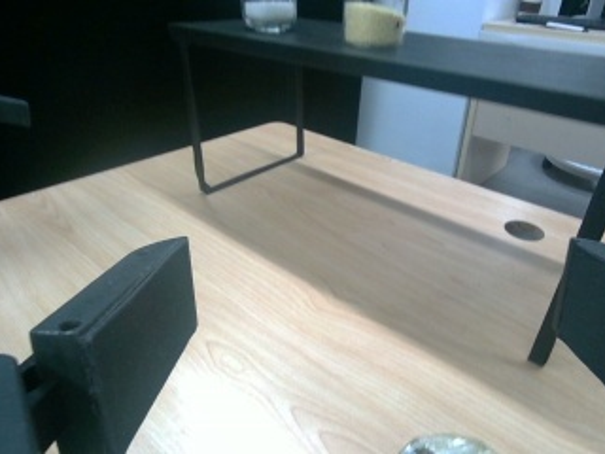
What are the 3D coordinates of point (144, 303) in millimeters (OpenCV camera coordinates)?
(-28, 14, 77)

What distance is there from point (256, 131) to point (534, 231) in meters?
0.611

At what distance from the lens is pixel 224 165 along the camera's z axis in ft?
2.469

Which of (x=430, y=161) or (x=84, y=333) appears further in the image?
(x=430, y=161)

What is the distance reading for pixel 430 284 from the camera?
0.443 metres

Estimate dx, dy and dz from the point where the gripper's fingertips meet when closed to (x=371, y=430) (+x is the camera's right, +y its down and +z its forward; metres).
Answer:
(0.032, 0.141, 0.184)

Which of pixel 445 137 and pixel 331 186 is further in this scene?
pixel 445 137

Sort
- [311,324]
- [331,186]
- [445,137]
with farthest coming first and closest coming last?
[445,137] → [331,186] → [311,324]

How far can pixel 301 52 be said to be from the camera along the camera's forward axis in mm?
401

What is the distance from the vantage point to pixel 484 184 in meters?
2.057

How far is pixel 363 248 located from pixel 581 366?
10.11 inches

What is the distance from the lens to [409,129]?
1.939 metres

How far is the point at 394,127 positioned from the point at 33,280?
5.889 feet

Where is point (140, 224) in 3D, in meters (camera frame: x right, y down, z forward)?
(-0.214, -0.004, 0.570)

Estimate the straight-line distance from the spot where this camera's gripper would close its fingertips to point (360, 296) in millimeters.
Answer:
327

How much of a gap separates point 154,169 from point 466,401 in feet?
2.019

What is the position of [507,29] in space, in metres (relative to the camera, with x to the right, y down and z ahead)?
(0.780, -0.753, 1.499)

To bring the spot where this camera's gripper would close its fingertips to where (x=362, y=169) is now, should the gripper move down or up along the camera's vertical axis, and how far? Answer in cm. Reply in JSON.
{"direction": "up", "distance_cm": 11.0}

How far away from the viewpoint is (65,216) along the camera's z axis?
589mm

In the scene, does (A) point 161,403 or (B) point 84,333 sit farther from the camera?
(A) point 161,403

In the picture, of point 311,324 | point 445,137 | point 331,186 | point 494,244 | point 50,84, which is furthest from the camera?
point 445,137

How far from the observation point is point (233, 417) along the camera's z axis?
0.311m

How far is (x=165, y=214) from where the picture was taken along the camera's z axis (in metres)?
0.593

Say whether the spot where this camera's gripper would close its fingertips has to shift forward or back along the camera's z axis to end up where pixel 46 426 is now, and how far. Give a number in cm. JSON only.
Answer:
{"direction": "back", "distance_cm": 4.8}

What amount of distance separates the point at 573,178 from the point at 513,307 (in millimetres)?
2124

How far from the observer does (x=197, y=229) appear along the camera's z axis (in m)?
0.555

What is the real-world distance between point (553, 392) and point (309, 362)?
0.201m
